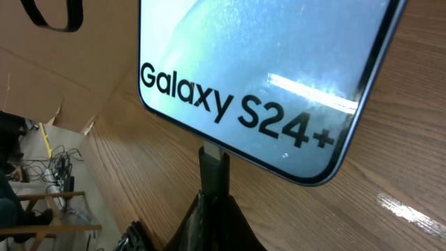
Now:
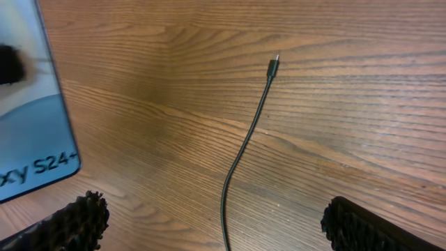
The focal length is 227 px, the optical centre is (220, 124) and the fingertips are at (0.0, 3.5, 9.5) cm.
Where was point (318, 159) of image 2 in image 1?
[381, 192]
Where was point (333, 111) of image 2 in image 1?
[406, 159]
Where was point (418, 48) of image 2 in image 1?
out of view
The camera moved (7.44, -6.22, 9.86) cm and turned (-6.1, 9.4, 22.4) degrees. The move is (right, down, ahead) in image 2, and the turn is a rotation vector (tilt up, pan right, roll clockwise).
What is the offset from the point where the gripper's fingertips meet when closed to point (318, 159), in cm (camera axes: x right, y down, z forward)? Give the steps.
In image 1: (381, 192)
Lens distortion: small
Corrected for the turn = (381, 192) rotated by (6.1, -9.4, -22.4) degrees = (337, 110)
Shift in y = 110 − 159 = -49 px
Pixels from centre = 110 − 124 = -14 px
Depth = (focal length × move down − pixels from centre × move ahead) / shift = (227 × (-6.22) − (-14) × 9.86) / (-49) = (-1411.94 − (-138.04)) / (-49) = -1273.9 / (-49) = 26.0 cm
Right of the camera = (x − centre x) × depth / focal length = (318 − 220) × 26.0 / 227 = 11.2 cm
Down from the camera = (y − centre y) × depth / focal length = (159 − 124) × 26.0 / 227 = 4.0 cm
From the fingertips = (right, down, depth) − fingertips = (11.2, 4.0, 26.0) − (0.0, 3.5, 9.5) = (11.2, 0.5, 16.5) cm
Between the fingers? no
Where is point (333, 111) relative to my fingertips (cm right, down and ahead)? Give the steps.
In image 1: (406, 159)
Lens distortion: small
Corrected for the turn = (406, 159) rotated by (6.1, -9.4, -22.4) degrees = (347, 74)
Shift in y = 74 − 111 = -37 px
Pixels from centre = 74 − 124 = -50 px
Depth = (focal length × move down − pixels from centre × move ahead) / shift = (227 × (-6.22) − (-50) × 9.86) / (-37) = (-1411.94 − (-493)) / (-37) = -918.94 / (-37) = 24.8 cm
Right of the camera = (x − centre x) × depth / focal length = (333 − 220) × 24.8 / 227 = 12.3 cm
Down from the camera = (y − centre y) × depth / focal length = (111 − 124) × 24.8 / 227 = -1.4 cm
From the fingertips = (right, down, depth) − fingertips = (12.3, -1.4, 24.8) − (0.0, 3.5, 9.5) = (12.3, -4.9, 15.3) cm
Between the fingers? no
